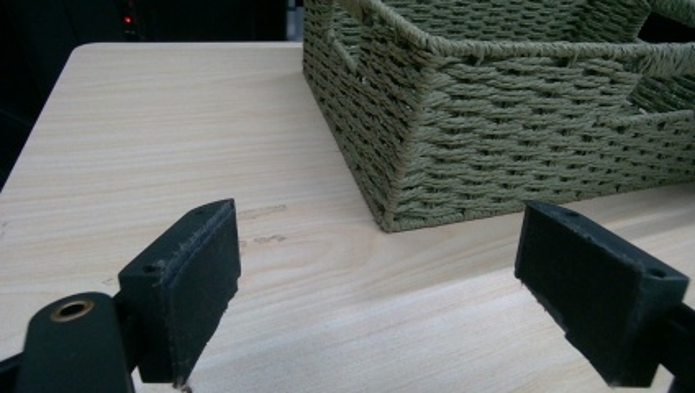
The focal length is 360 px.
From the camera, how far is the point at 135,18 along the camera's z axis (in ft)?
3.337

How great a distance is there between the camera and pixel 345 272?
0.701 ft

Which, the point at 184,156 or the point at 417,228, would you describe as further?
the point at 184,156

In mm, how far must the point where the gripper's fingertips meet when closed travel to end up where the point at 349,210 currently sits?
138

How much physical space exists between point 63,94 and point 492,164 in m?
0.367

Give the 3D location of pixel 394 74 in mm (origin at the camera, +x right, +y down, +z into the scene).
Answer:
(26, -68, 198)

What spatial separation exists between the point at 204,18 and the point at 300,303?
1.134m

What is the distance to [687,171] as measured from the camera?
31.1 centimetres

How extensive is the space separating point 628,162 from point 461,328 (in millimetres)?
199

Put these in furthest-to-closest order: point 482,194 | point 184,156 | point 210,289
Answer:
point 184,156 → point 482,194 → point 210,289

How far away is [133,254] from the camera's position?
8.13 inches

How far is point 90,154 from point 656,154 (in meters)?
0.435

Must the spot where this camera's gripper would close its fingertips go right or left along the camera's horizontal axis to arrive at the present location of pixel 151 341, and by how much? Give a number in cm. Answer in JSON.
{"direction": "left", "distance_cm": 4.7}

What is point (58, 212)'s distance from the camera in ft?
0.730

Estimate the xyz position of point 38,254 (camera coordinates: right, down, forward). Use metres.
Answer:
(-0.175, 0.033, 0.200)

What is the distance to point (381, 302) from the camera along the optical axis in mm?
202

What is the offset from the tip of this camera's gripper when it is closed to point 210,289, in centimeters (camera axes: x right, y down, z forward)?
(-4.1, 1.4, -3.2)

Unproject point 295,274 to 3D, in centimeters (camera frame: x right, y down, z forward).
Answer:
(-3.0, 4.5, 20.9)

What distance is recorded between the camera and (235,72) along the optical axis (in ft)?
1.247

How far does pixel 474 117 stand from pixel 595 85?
81 mm

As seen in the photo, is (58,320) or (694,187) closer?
(58,320)

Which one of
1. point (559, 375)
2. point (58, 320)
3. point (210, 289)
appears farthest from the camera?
point (559, 375)

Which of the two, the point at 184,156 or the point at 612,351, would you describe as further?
the point at 184,156

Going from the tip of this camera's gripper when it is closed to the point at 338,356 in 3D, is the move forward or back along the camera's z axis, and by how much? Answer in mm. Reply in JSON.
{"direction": "forward", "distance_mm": 64}

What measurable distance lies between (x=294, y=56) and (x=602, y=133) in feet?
1.071

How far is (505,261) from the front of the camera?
23.3cm

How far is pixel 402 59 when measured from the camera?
188mm
